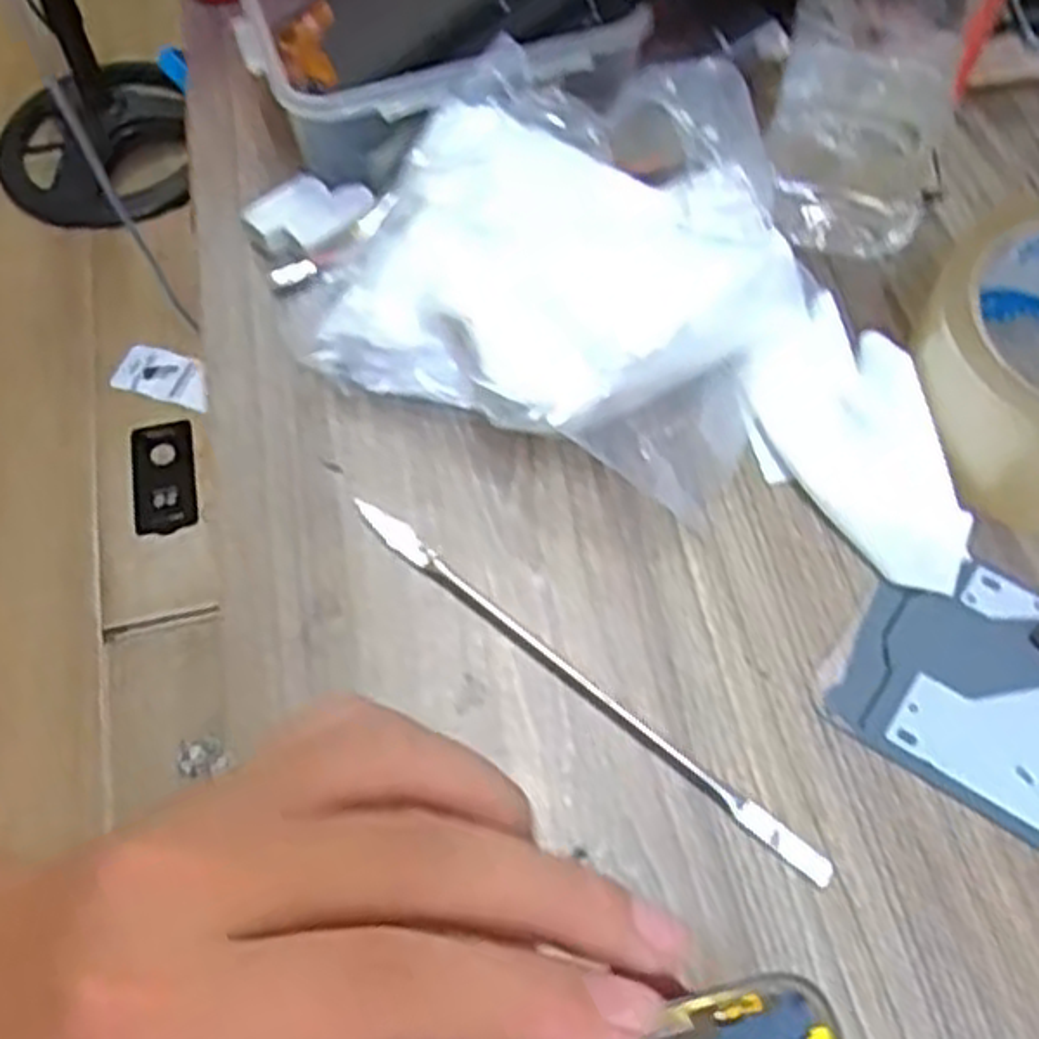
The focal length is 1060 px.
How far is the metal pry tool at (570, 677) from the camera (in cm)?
30.5
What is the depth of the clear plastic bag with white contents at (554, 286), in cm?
34.8
